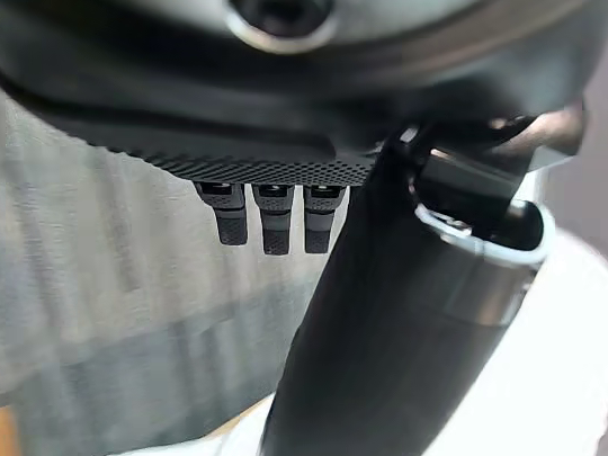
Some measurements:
* **camera range to pixel (x=208, y=385) (centimeters):** 74
* **pixel (x=142, y=368) depth from viewpoint (centimeters):** 64
* **pixel (x=215, y=116) camera range (centimeters):** 6
* **distance camera to pixel (x=158, y=151) (centimeters):** 7
* **nearest pick (pixel (x=21, y=191), pixel (x=536, y=160)):** pixel (x=536, y=160)
* **pixel (x=132, y=142) depth from viewpoint (centimeters):** 7
